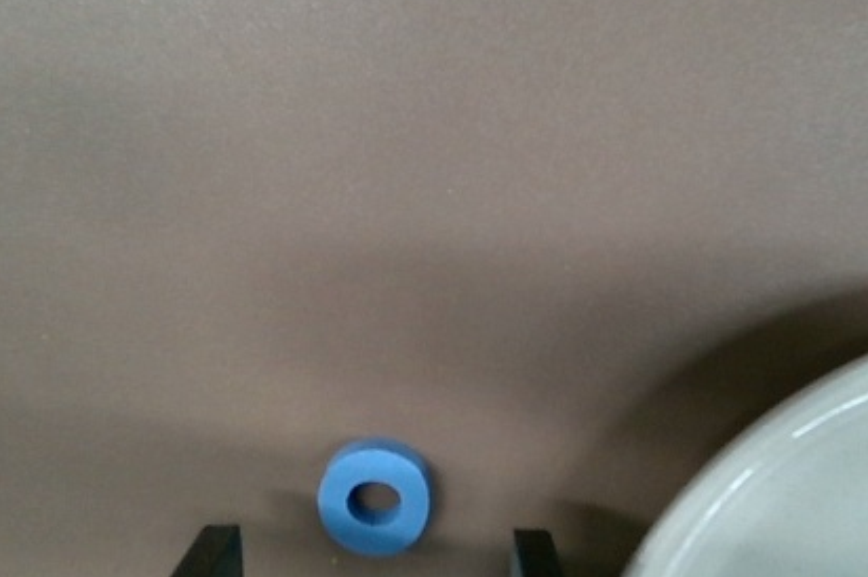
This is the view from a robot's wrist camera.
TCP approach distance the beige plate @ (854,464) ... 1.3 cm
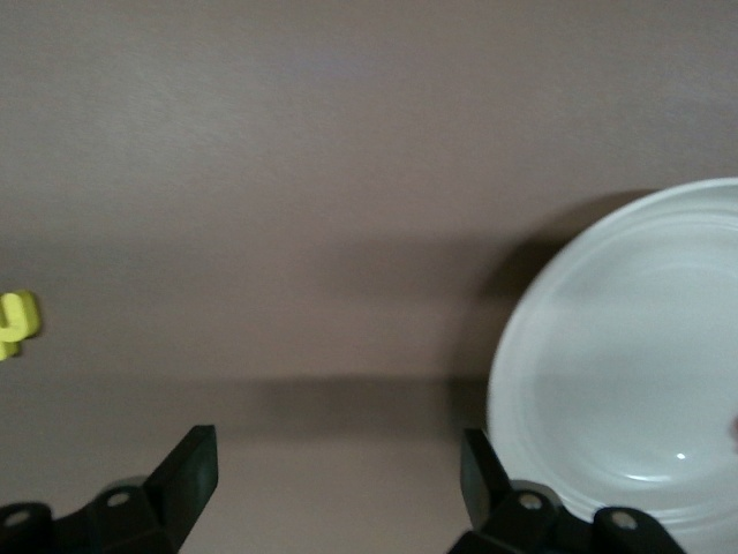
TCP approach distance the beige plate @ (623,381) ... 5.9 cm
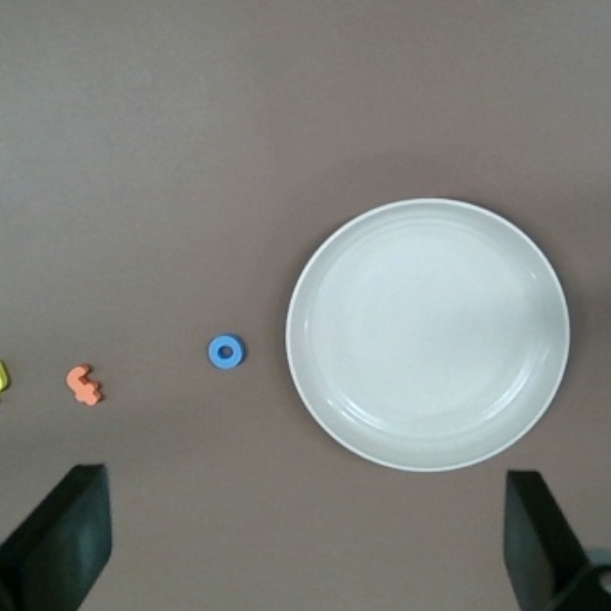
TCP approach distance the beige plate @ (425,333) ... 32.5 cm
